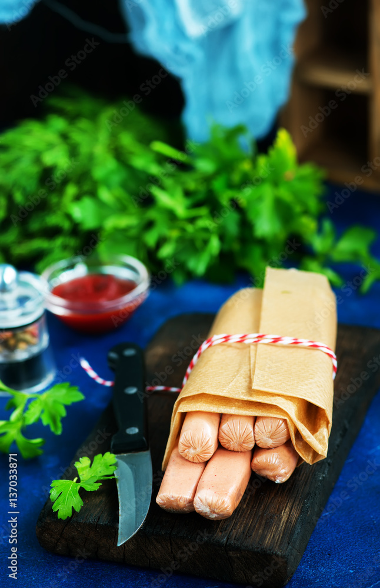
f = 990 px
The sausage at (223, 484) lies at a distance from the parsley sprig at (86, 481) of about 0.08 m.
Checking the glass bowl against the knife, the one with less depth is the knife.
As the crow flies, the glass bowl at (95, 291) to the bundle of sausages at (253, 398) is 0.25 m.
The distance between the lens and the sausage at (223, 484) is 0.53 m.
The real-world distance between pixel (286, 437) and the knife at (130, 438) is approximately 0.09 m.
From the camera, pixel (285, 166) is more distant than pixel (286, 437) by 0.24 m.
